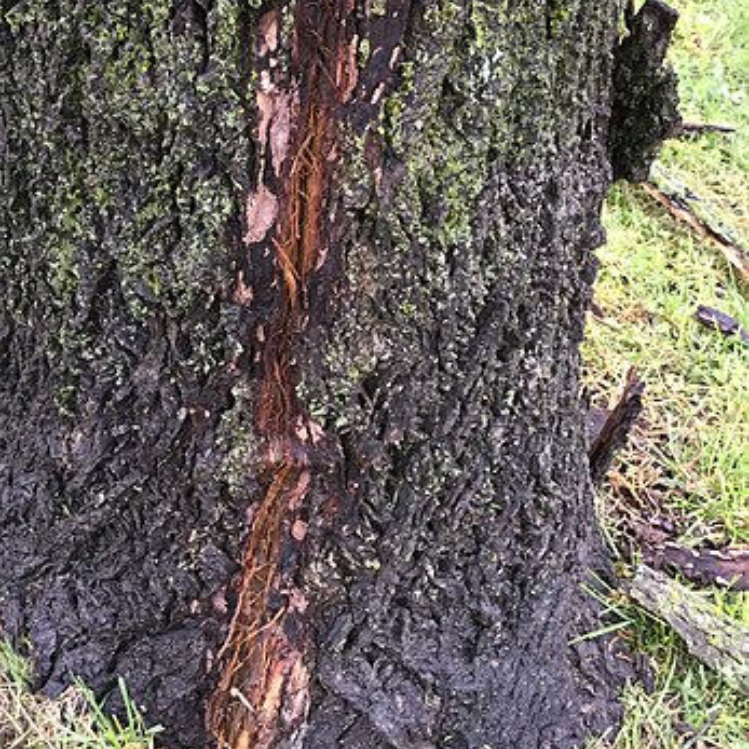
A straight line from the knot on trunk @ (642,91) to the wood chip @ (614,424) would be 37 cm long.
